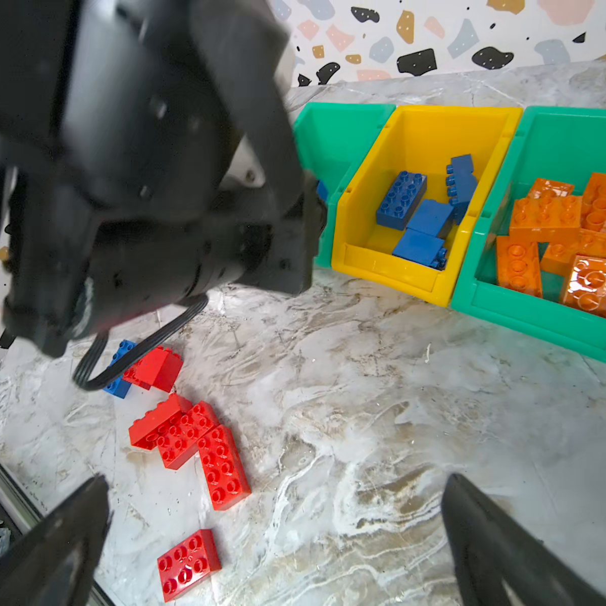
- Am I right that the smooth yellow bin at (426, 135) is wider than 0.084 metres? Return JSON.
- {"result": true}
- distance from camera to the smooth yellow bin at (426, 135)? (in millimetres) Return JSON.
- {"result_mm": 371}
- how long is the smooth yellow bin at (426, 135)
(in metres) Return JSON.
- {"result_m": 0.182}
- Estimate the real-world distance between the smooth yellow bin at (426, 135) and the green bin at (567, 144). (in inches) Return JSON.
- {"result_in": 4.9}
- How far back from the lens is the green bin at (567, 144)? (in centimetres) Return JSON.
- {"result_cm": 30.3}
